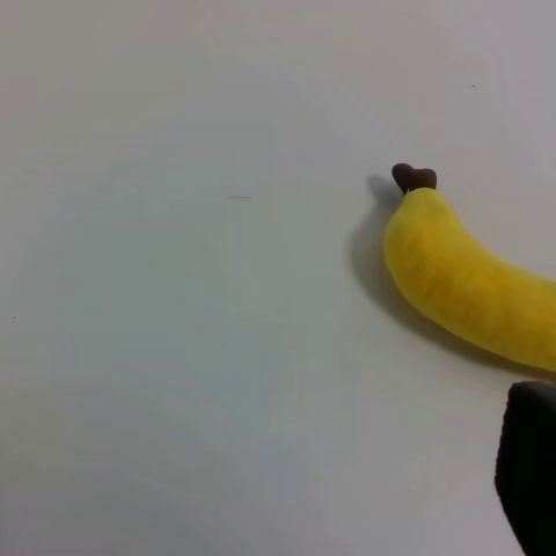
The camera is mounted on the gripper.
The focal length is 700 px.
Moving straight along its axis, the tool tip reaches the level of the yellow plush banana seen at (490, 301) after 0.232 m.
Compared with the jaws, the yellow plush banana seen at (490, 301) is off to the right.
